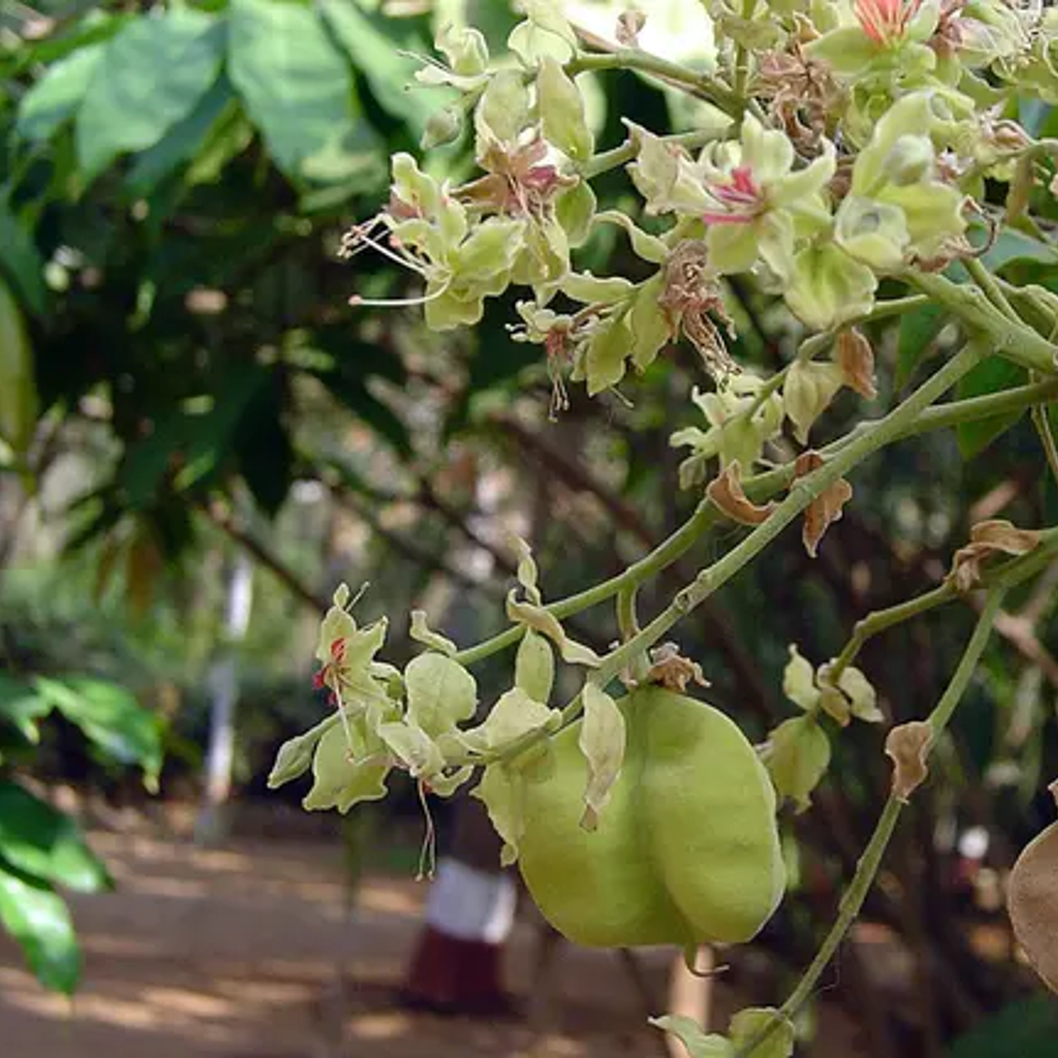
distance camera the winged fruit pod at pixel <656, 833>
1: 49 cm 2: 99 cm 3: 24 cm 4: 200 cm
1
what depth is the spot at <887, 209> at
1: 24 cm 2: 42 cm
2
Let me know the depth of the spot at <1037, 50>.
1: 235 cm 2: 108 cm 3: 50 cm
3
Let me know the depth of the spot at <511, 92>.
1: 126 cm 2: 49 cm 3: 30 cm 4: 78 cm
2
